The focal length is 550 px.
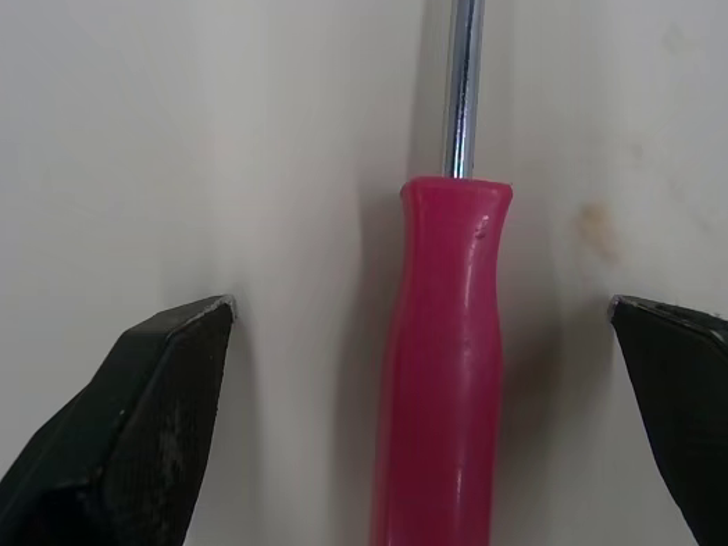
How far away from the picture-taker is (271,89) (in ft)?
0.336

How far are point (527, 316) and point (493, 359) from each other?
0.019 m

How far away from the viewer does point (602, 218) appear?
0.103 meters

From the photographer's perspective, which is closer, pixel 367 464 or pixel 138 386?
pixel 138 386

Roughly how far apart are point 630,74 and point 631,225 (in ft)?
0.095

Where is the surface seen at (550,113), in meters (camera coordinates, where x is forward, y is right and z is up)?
(0.102, 0.035, 0.030)

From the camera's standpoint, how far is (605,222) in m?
0.103

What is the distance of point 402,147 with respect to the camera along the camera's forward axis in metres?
0.102

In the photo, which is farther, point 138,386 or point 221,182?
point 221,182

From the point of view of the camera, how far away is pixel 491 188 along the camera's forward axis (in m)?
0.086

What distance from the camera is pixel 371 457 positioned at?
0.336ft

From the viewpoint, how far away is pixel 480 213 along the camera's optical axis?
0.086 m

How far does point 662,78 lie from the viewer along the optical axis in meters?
0.102

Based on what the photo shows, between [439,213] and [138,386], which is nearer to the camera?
[138,386]

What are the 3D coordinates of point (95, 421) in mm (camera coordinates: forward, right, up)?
(62, -30, -17)

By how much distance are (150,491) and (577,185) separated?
0.087 metres

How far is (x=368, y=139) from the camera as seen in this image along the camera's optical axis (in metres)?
0.102

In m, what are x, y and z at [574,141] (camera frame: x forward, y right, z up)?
(0.102, 0.040, 0.025)

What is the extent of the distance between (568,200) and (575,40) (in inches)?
1.19

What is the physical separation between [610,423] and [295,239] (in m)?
0.068
